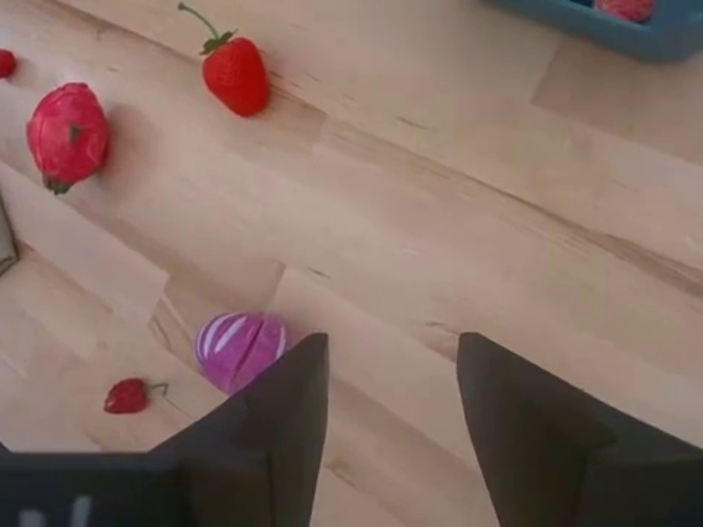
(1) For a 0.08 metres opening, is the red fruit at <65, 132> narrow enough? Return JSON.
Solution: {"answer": true}
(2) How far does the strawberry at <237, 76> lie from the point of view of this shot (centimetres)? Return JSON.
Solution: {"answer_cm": 27.8}
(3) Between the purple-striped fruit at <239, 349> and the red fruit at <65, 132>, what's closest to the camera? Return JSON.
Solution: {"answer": "purple-striped fruit"}
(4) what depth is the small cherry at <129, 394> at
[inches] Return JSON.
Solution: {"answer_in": 12.3}
